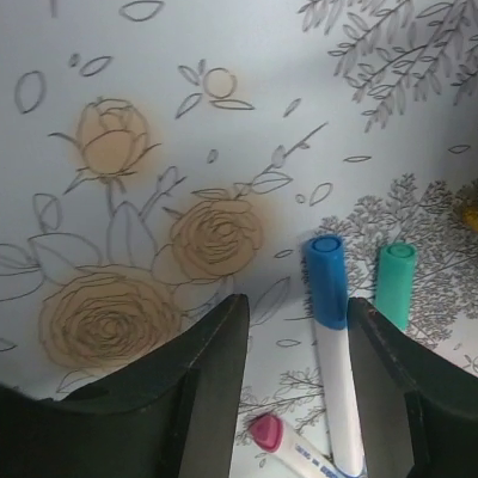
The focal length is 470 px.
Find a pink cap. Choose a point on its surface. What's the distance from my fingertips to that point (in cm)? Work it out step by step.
Where the fingertips would meet: pixel (295, 306), depth ~ 14.9 cm
Pink cap: pixel (265, 429), depth ~ 17.5 cm
Forward = object depth - fingertip depth = 17.5 - 14.9 = 2.6 cm
Right of the fingertips ~ -1.1 cm
Down from the fingertips ~ 4.9 cm
Distance = sqrt(forward**2 + right**2 + down**2) = sqrt(2.6**2 + (-1.1)**2 + 4.9**2) = 5.7 cm
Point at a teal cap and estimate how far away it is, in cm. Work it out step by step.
Location: (398, 256)
Edges: (377, 283), (412, 287)
Span in the image = sqrt((412 - 377)**2 + (287 - 283)**2) = 35 px
True span ~ 1.2 cm
Distance from the camera = focal length * true span / span in the image = 470 * 1.2 / 35 = 16.1 cm
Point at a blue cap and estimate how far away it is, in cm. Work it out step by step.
Location: (324, 251)
Edges: (309, 285), (346, 280)
Span in the image = sqrt((346 - 309)**2 + (285 - 280)**2) = 37 px
True span ~ 1.2 cm
Distance from the camera = focal length * true span / span in the image = 470 * 1.2 / 37 = 15.2 cm
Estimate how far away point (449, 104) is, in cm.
14.2
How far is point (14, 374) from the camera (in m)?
0.14
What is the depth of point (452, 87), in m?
0.14
